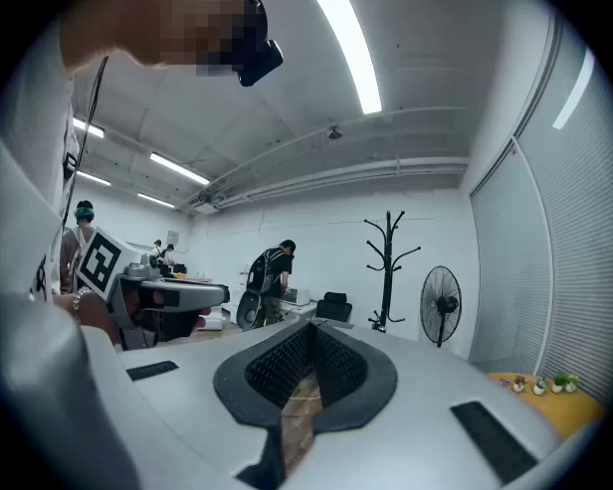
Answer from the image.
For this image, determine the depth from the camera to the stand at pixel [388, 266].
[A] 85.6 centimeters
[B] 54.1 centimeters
[A] 85.6 centimeters
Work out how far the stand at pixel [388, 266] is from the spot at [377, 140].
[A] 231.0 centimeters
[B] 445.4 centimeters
[A] 231.0 centimeters
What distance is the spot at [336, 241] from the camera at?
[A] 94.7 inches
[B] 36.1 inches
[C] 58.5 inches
[A] 94.7 inches
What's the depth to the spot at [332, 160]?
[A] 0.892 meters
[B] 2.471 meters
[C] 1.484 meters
[B] 2.471 meters
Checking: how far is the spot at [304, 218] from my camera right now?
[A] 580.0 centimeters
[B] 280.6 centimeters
[B] 280.6 centimeters
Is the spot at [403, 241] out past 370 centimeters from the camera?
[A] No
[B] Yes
[A] No
